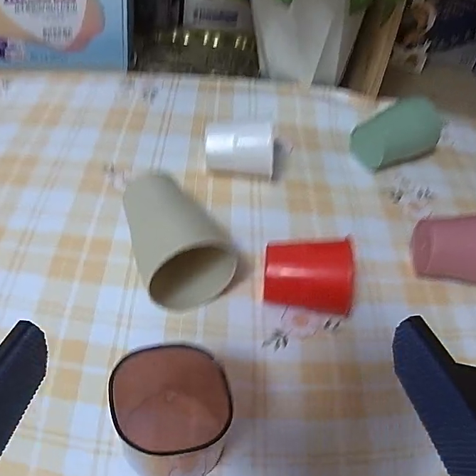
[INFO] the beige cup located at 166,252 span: 11.9 cm
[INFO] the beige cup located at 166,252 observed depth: 29.9 cm
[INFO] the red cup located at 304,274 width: 6.7 cm
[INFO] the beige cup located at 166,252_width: 6.5 cm
